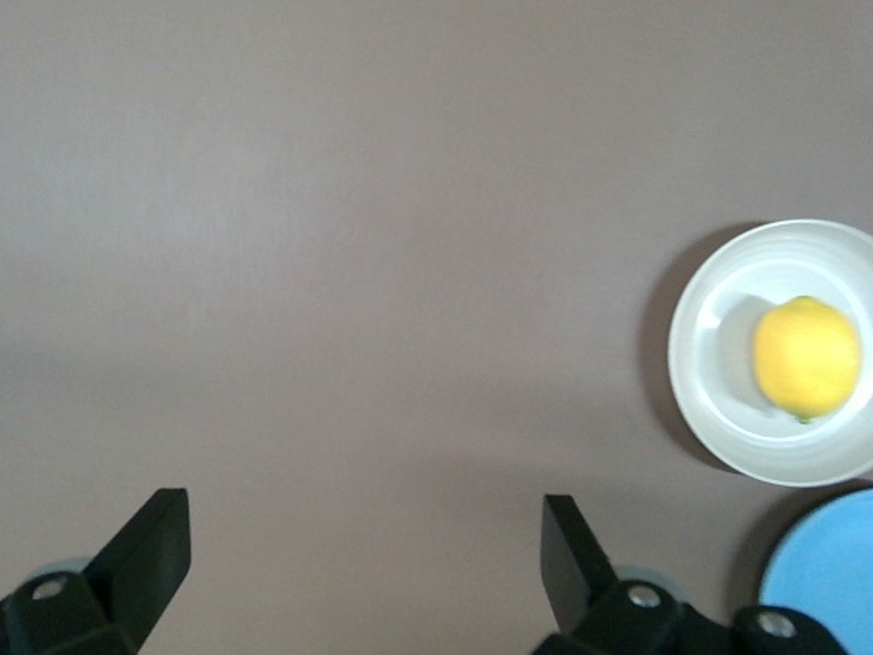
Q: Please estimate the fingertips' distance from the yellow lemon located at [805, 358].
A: 14.6 inches
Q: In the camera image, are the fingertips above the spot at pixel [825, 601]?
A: yes
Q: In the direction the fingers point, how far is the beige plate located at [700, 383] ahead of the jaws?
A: 11.3 inches
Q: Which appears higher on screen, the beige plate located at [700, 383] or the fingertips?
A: the beige plate located at [700, 383]
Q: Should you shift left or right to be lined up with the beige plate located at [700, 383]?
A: right
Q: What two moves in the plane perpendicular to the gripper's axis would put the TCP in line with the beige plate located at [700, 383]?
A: right 9.2 inches / down 1.1 inches
